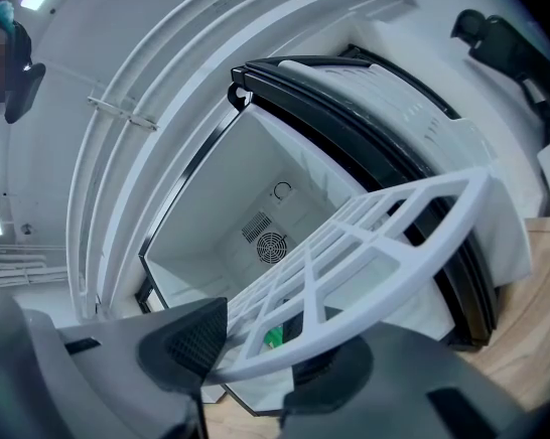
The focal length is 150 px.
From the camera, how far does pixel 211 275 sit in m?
0.376

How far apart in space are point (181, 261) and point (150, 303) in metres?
1.832

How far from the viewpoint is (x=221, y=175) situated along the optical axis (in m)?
0.257

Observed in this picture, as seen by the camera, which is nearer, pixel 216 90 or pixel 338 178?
pixel 338 178

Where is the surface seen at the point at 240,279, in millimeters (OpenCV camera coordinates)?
(-100, 177, 416)

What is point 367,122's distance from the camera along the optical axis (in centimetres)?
10.8

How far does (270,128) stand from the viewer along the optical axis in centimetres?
19.7

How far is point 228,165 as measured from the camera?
0.820ft

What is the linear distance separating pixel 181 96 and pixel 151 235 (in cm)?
89.4

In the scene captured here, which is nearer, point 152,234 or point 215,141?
point 215,141

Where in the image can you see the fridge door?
(386, 104)

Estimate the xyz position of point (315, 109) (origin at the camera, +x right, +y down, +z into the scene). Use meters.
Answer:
(0.041, -0.104, 0.126)

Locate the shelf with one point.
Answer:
(377, 235)

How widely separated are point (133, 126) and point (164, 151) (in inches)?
11.18

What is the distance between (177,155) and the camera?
837 millimetres

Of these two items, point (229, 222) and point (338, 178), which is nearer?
point (338, 178)

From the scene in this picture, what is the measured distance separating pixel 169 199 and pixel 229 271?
0.280 metres

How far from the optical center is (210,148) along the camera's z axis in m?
0.209

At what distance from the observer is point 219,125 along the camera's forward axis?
0.205 m
